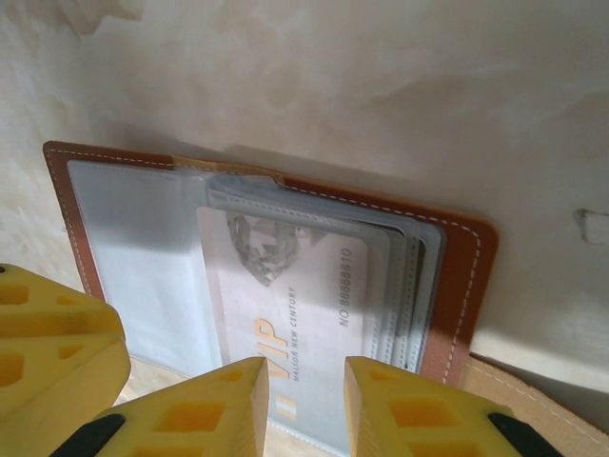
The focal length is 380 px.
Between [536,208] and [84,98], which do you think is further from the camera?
[84,98]

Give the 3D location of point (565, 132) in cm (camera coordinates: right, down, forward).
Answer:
(5.1, -1.9, 7.2)

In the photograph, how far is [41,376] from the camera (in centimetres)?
8.0

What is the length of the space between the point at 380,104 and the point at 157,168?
3.02 inches

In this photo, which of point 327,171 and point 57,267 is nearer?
point 327,171

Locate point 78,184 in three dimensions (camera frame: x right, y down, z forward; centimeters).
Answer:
(-8.3, -1.8, 13.7)

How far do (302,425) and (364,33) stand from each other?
12.8cm

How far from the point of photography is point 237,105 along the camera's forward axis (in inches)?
4.32

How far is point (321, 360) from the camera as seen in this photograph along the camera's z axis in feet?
0.38

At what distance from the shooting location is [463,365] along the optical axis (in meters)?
0.10

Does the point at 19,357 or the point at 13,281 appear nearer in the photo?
the point at 19,357

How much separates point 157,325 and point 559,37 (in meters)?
0.16

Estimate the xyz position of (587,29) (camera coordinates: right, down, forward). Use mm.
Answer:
(49, -35, 65)

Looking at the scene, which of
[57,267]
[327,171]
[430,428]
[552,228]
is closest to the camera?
[430,428]

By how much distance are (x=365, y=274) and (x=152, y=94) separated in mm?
93

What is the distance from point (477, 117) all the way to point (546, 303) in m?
0.05

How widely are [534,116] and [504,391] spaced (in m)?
0.07

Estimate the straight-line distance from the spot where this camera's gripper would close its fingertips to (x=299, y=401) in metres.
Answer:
0.04

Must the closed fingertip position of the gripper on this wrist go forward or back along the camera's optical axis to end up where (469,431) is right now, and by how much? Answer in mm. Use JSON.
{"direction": "back", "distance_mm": 35}

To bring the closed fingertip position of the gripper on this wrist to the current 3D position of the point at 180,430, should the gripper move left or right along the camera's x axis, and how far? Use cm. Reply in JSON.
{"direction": "left", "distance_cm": 2.4}

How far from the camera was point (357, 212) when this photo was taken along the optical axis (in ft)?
0.31

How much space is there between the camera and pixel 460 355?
0.10 metres

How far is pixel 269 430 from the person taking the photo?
6.94 inches

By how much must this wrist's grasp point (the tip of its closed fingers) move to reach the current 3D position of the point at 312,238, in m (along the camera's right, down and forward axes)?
(0.001, -0.034, 0.005)

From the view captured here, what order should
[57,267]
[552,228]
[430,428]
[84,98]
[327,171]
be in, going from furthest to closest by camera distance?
[57,267] → [84,98] → [327,171] → [552,228] → [430,428]

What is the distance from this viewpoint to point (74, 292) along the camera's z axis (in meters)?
0.11

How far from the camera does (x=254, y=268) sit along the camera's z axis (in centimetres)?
11.4
